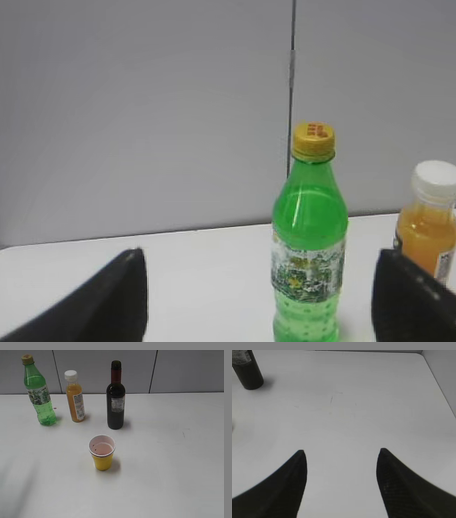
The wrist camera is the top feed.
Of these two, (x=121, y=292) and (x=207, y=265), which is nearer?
(x=121, y=292)

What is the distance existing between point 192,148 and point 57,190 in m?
0.180

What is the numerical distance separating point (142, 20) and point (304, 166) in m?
0.256

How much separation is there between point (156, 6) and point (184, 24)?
0.107 ft

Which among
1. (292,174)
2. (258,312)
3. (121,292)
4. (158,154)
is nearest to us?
(121,292)

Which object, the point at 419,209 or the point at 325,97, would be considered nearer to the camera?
the point at 419,209

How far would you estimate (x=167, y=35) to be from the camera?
47.5cm

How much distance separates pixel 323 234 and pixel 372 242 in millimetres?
257

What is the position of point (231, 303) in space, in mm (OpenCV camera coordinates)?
(5, 150, 495)

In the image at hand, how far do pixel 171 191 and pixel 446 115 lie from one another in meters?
0.363

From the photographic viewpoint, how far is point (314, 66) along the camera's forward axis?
19.88 inches

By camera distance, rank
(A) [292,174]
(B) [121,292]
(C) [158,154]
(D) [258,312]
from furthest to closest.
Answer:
(C) [158,154] > (D) [258,312] > (A) [292,174] > (B) [121,292]

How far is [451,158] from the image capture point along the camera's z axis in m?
0.566

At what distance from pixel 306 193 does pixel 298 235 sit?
34mm

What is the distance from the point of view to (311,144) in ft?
1.028

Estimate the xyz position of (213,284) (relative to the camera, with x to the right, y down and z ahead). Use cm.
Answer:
(-1.7, 13.5, 52.2)

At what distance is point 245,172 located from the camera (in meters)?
0.575

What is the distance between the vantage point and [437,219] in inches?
14.60

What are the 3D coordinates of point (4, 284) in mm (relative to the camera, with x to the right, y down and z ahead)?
(-269, 137, 551)

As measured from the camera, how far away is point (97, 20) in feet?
1.524

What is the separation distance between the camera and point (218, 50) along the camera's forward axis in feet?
1.601

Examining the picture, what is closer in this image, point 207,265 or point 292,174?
point 292,174

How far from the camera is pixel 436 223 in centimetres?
37.2
